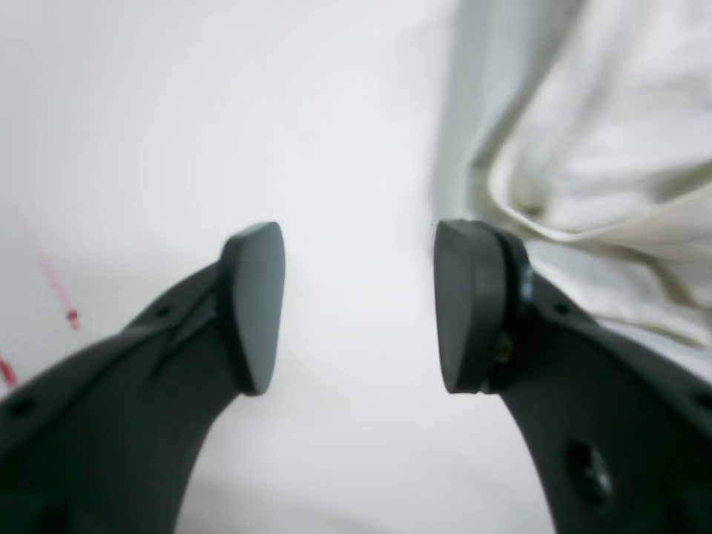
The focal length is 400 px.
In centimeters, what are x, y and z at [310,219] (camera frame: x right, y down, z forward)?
(-2.9, -3.0, 26.2)

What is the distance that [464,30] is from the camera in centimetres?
24.1

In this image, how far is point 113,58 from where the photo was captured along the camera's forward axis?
304 mm

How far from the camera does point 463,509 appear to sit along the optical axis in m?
0.225

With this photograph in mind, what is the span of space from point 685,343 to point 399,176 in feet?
0.599

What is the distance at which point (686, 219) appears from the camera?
198 mm

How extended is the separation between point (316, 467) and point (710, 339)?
0.762 feet

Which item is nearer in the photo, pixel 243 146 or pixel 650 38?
pixel 650 38

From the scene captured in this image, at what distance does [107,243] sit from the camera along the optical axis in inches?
12.04

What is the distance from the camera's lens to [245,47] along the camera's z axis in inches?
10.76

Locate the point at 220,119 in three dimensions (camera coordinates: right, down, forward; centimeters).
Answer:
(-9.2, -10.0, 27.9)

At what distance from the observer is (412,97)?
24.9cm

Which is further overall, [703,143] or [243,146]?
[243,146]

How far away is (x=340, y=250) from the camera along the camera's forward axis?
25.5 cm

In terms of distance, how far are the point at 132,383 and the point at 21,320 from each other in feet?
1.105

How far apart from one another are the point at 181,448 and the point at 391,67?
24.2 cm

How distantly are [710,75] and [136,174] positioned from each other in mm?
353

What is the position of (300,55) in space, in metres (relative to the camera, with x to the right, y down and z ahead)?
(-0.036, -0.138, 0.266)

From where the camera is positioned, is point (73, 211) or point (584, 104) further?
point (73, 211)

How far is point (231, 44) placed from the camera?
27.5 centimetres

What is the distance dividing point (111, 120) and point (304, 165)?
0.158 m
